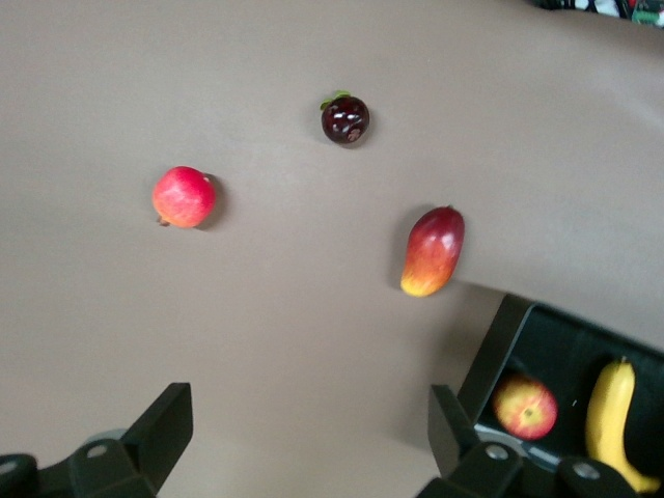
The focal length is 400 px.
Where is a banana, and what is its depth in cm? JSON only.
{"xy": [616, 381], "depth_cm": 50.9}
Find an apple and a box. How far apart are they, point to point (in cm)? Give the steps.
Apple: at (524, 405), depth ≈ 49.4 cm
Box: at (535, 339), depth ≈ 55.0 cm
Gap in the image plane ≈ 8.1 cm
Depth gap = 55.0 - 49.4 = 5.6 cm
Straight-line distance = √(gap in the image plane² + depth gap²) = √(8.1² + 5.6²) = 9.8 cm
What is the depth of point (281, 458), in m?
0.60
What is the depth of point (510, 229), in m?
0.54
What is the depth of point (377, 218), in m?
0.55
